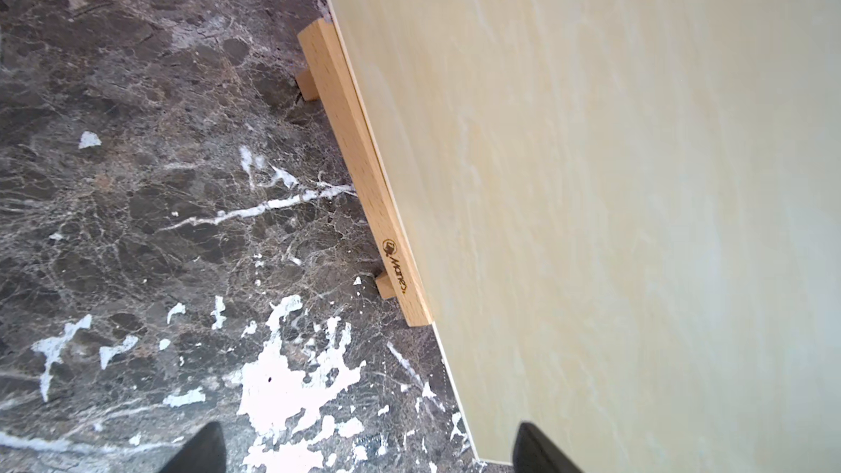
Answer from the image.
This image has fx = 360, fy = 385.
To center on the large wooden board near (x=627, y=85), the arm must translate right.
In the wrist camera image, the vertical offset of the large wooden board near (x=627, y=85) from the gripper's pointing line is 0.073 meters up.
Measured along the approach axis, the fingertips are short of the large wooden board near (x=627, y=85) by 0.103 meters.
